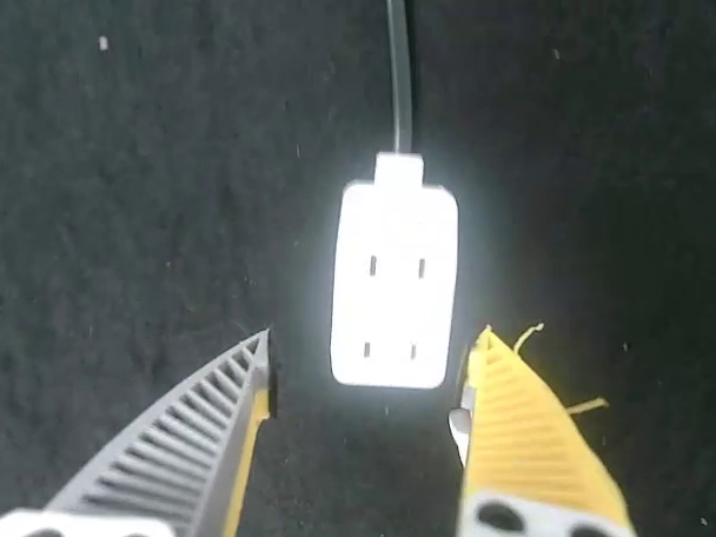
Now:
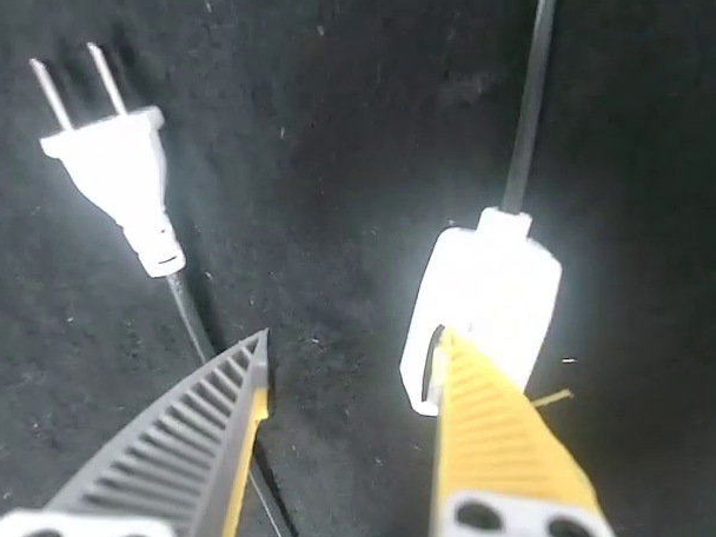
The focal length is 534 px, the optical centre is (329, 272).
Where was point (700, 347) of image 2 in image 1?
out of view
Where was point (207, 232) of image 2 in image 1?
hidden
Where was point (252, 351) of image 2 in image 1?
on the gripper
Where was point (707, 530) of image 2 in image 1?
out of view
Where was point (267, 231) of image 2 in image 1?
hidden
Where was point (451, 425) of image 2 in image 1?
on the gripper
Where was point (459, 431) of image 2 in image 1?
on the gripper
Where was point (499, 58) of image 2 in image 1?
out of view
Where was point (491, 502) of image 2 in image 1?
on the gripper
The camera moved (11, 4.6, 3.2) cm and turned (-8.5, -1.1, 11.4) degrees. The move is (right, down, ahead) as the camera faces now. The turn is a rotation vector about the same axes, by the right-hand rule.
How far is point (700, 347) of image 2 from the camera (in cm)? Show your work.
Same point in image 1: out of view, so can't triangulate
Depth by eye ≈ 16.5 cm
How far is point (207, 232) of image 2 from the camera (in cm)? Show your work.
Same point in image 1: hidden, so can't triangulate
Depth by eye ≈ 13.9 cm
